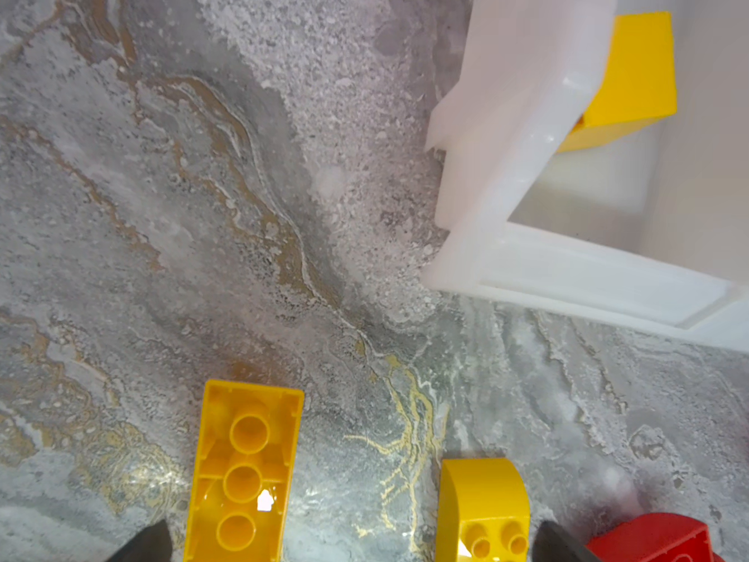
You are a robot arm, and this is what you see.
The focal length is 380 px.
Q1. Measuring distance in pixels from the image's bottom edge, which of the yellow lego at pixel column 250, row 419 or the red lego at pixel column 658, row 550 is closer?
A1. the red lego

Q2. If the yellow lego at pixel column 250, row 419 is handed over to where the red lego at pixel column 658, row 550 sits, which way does it travel in the image, left or right?
A2. right

Q3. For the yellow lego at pixel column 250, row 419 to come early in a sideways sweep across the picture, which side should the sweep start on, right or left?
A3. left

